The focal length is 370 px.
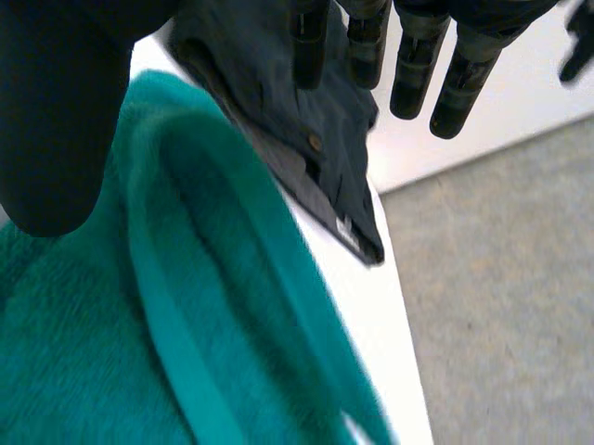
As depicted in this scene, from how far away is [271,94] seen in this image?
1.100ft

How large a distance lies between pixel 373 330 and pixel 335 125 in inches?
10.33

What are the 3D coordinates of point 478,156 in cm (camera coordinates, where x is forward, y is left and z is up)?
(79.7, -40.5, 13.9)

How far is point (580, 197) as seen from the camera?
2.101 ft

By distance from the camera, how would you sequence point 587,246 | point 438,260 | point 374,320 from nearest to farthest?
point 374,320 → point 587,246 → point 438,260

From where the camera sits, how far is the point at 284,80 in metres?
0.366

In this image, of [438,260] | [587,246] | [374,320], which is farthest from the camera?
[438,260]

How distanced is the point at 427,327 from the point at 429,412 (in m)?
0.137

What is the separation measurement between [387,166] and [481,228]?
0.239m

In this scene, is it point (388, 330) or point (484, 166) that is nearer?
point (388, 330)

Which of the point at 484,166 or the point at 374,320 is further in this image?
the point at 484,166

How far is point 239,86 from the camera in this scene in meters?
0.324

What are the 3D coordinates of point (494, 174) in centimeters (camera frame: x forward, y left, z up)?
(76.0, -41.9, 9.4)

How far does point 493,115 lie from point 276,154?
0.624 m

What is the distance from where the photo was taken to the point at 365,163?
0.531 m

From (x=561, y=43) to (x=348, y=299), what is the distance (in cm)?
66.5

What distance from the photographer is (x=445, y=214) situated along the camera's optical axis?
2.510 ft

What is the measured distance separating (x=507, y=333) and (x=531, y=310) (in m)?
0.054

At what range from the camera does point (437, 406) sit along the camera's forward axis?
1.849ft

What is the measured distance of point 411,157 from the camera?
81.5 cm

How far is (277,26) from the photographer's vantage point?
37.2 cm

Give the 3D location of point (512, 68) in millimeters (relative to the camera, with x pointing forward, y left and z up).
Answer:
(709, -429, 297)

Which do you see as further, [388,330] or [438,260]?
[438,260]
